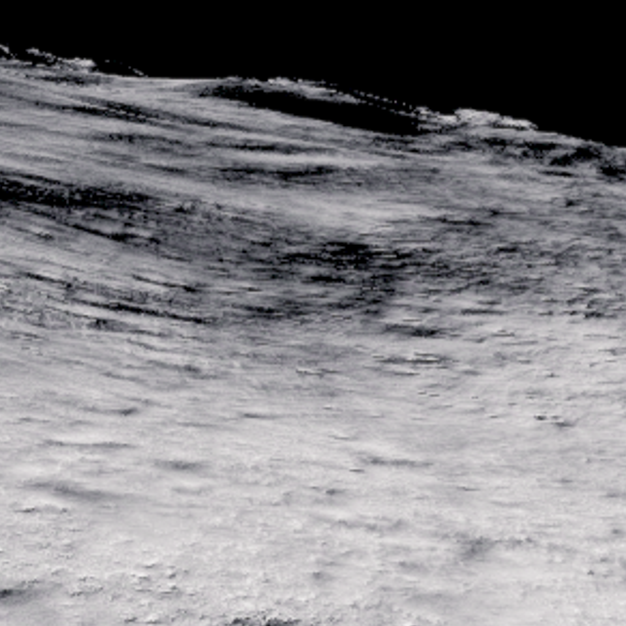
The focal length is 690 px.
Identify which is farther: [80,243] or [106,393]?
[80,243]

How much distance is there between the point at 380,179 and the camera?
71.6 m

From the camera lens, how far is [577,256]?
163 ft

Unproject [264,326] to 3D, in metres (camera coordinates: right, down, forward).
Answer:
(-1.62, 0.39, 23.25)

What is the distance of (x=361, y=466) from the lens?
12081mm

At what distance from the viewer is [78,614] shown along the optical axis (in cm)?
580

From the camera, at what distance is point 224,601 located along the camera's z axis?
656cm

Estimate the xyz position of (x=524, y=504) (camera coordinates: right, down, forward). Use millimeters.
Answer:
(3519, 3142, 11756)

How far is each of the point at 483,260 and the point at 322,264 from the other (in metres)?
12.7

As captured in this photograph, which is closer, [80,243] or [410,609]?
[410,609]

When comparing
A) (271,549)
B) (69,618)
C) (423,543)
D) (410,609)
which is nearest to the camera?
(69,618)

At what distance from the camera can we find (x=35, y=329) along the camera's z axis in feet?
54.3

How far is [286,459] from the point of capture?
1148 centimetres

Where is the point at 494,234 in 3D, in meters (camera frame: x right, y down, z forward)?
(14.22, -6.29, 53.41)

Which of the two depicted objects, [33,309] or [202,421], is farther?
[33,309]

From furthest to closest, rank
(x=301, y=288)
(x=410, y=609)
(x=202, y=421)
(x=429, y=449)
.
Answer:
(x=301, y=288) → (x=429, y=449) → (x=202, y=421) → (x=410, y=609)

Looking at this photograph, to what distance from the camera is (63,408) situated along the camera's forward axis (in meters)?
11.5

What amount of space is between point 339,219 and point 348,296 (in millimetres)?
18700

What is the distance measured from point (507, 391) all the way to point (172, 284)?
12.7 metres

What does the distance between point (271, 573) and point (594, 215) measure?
230 ft

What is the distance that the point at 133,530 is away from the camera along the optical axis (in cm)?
762

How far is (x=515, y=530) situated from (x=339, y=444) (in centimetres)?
379

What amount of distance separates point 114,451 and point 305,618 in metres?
4.50
